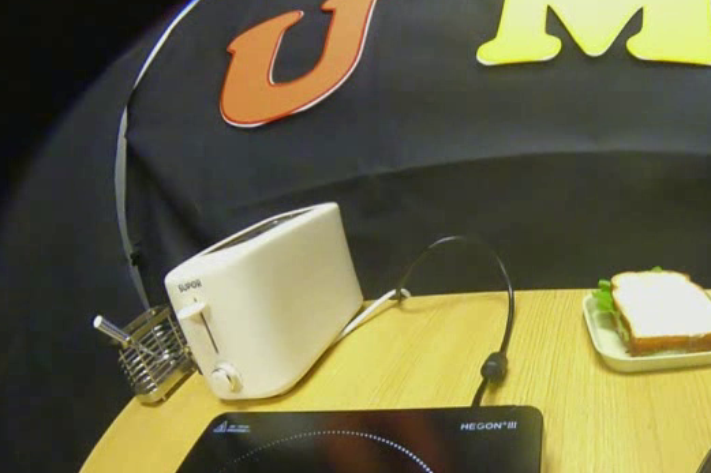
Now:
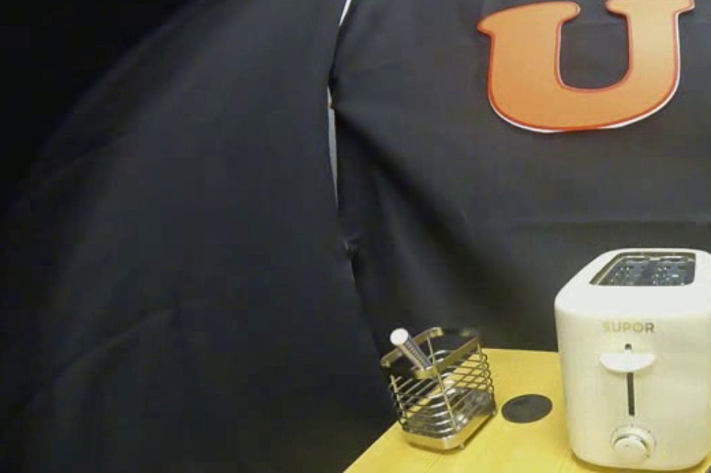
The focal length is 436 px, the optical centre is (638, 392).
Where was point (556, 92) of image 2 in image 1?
[265, 90]
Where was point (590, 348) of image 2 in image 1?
[184, 306]
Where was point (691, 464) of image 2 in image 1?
[275, 391]
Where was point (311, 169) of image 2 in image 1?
[117, 194]
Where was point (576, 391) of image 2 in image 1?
[191, 341]
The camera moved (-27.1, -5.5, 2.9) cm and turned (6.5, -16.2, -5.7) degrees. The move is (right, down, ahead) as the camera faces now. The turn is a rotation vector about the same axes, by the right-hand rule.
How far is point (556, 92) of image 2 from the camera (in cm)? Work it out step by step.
Match in image 1: (265, 90)
Lens distortion: too large to triangulate
Depth ~ 44.1 cm
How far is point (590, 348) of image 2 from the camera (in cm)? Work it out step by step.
Match in image 1: (184, 306)
Lens distortion: too large to triangulate
Depth ~ 28.1 cm
